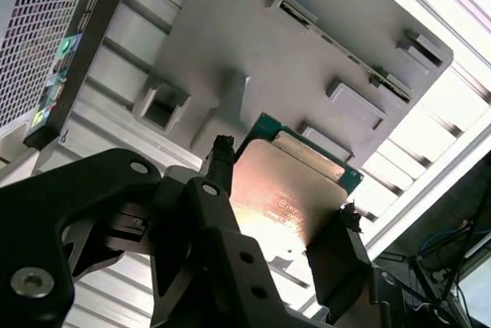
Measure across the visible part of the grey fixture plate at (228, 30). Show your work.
Physical size ≈ 24.3 cm
Opposite edges: (159, 53), (431, 83)
Size in pixels = √((431 − 159)² + (83 − 53)²) = 274 px
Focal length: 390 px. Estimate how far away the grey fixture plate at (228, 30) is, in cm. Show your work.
Distance = focal length × physical size ÷ size in pixels = 390 × 24.3 ÷ 274 = 34.6 cm
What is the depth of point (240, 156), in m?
0.14
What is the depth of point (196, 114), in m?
0.37
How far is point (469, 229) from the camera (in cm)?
126.5
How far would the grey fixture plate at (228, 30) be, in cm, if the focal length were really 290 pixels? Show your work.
Distance = focal length × physical size ÷ size in pixels = 290 × 24.3 ÷ 274 = 25.7 cm
